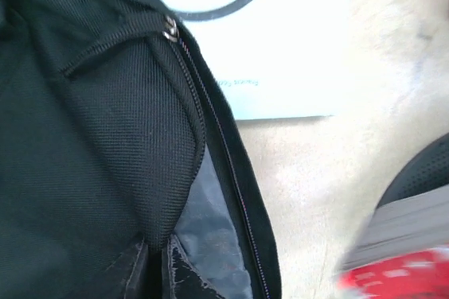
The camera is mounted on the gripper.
What is the fingertip distance to the bag at (37, 145) (centimetres)?
=> ~9.8 cm.
Given the gripper's current pointing direction, how far ahead of the fingertips is the metal zipper slider (centimetres)?
=> ~5.1 cm.
Sideways, where's the metal zipper slider compared to the fingertips (centimetres)?
=> 0.6 cm to the right.
